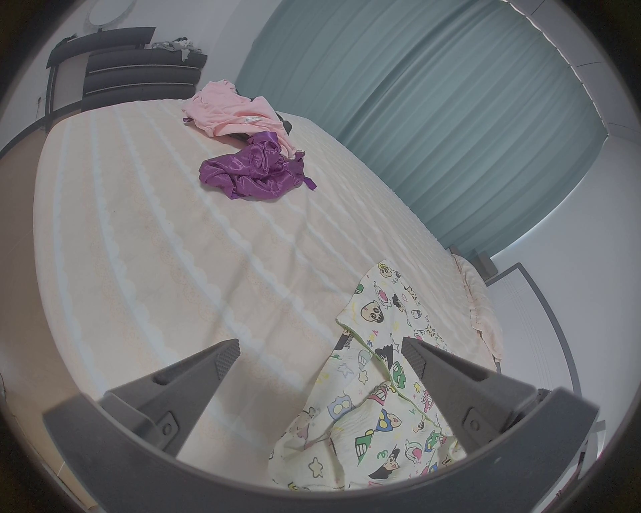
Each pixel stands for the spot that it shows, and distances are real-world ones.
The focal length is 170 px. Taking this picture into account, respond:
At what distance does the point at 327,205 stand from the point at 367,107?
4.358ft

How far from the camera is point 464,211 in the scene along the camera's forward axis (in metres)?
1.18

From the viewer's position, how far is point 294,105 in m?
1.32

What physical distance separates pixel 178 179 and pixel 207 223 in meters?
0.11

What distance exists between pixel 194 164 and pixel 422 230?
1.12 m

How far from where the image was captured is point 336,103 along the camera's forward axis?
46.61 inches

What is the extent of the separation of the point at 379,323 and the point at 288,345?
0.501 feet

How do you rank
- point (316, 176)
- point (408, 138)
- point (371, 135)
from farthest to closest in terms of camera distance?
point (371, 135) → point (408, 138) → point (316, 176)

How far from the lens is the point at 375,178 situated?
3.262 ft

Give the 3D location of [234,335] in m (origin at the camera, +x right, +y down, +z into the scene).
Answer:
(-0.091, 0.084, 0.163)

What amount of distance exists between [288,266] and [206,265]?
0.12m

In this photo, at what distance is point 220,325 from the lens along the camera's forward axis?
161 millimetres

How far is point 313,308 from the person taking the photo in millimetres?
239

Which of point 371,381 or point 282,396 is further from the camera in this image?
point 371,381

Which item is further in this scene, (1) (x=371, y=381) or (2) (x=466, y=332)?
(2) (x=466, y=332)

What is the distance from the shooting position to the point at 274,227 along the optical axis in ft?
0.95

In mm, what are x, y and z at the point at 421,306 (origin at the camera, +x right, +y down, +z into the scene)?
(272, 132, 409)

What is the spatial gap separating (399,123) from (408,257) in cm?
122.1

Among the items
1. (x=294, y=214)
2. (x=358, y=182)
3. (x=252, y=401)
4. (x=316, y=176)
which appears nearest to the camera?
(x=252, y=401)

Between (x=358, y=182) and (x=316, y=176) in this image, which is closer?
(x=316, y=176)

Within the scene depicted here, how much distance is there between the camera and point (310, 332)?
0.22m

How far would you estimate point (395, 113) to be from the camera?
1.05m

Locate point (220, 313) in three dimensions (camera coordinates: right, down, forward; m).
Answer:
(-0.108, 0.062, 0.169)
